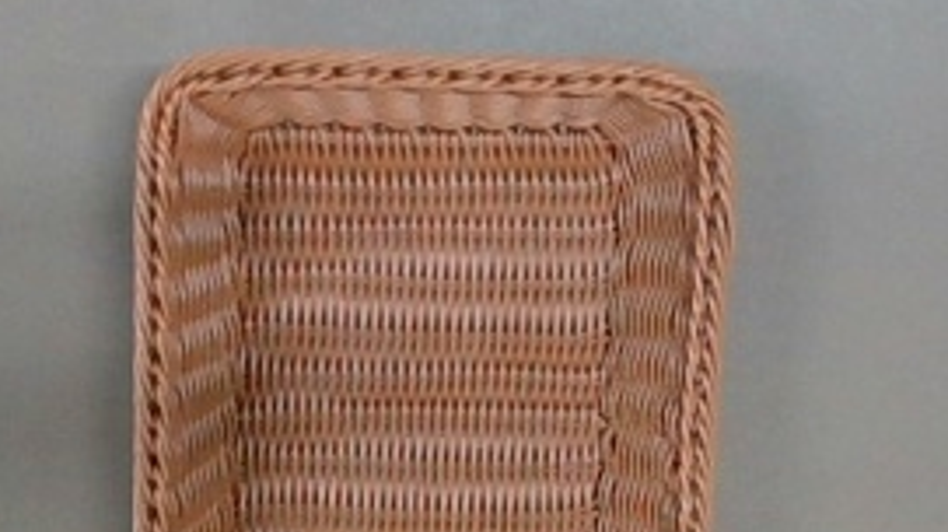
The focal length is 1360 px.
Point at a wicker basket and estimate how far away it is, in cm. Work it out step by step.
Pixel: (428, 274)
Edges: (139, 443), (713, 447)
Size in pixels = √((713 - 139)² + (447 - 443)²) = 574 px
Physical size ≈ 24.3 cm
Distance from the camera = focal length · physical size / size in pixels = 1360 · 24.3 / 574 = 57.6 cm
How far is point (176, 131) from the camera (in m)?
0.558
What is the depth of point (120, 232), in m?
0.610
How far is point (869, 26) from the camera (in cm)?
61.6
